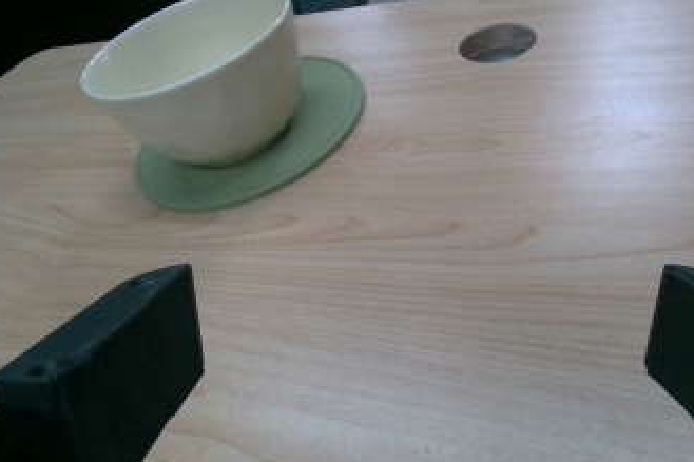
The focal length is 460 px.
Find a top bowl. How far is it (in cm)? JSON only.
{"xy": [195, 79], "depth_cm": 20.8}
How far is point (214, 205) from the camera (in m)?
0.253
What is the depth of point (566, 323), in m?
0.164
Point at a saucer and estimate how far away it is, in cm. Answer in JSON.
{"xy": [186, 186], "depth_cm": 27.0}
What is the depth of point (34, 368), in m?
0.057
